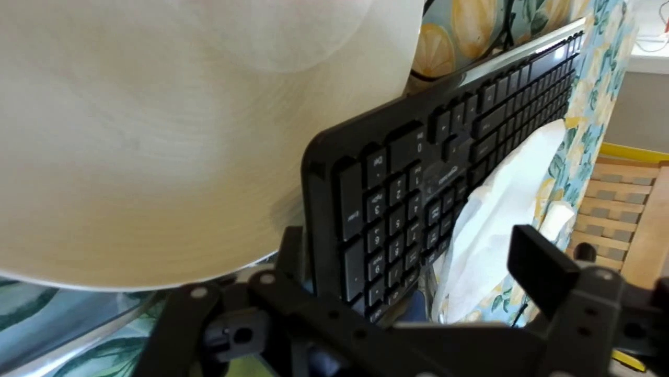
How much distance lies between the point at (553,101) and the point at (325,283), point to point?
1. 191 millimetres 2. 102 millimetres 3. 356 millimetres
3
What's the distance from my viewpoint to the point at (519,299)?
1. 693 millimetres 2. 245 millimetres 3. 412 millimetres
1
How far back from the lens is the point at (227,294)?
1. 116 millimetres 2. 73 millimetres 3. 183 millimetres 4. 46 millimetres
1
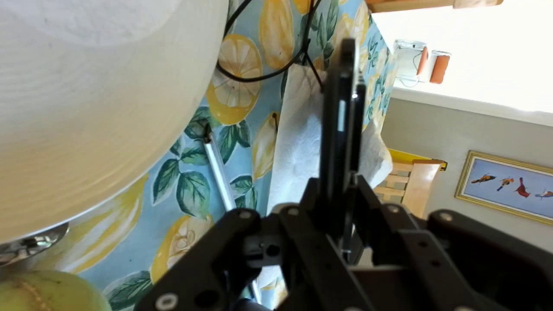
How much distance lies between the point at (54,237) and the point at (430,79), point to point?
1. 3196 millimetres 2. 4825 millimetres
2
What's the distance from my viewpoint to the point at (54,237)?
1. 201 millimetres 2. 102 millimetres 3. 143 millimetres 4. 73 millimetres
3
How far back from the lens is the point at (505,211)?
1. 2411 millimetres 2. 1512 millimetres
1
